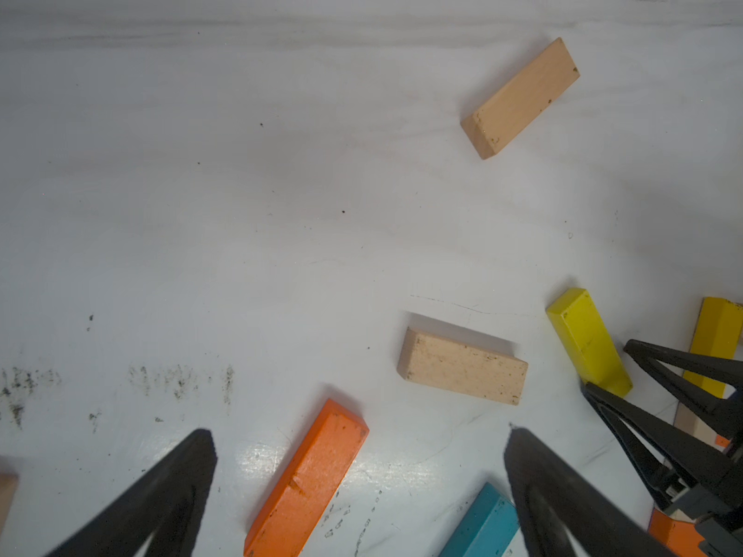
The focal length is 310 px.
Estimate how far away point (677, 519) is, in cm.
25.8
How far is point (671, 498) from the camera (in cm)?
18.0
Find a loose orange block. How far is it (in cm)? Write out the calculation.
Pixel: (306, 481)
Edge pixels: (282, 474), (329, 502)
Size in the image = sqrt((329 - 282)**2 + (502 - 474)**2) = 55 px
Real size ~ 3.2 cm
Depth = focal length * real size / size in the image = 310 * 3.2 / 55 = 18.0 cm
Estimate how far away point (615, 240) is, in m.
0.248
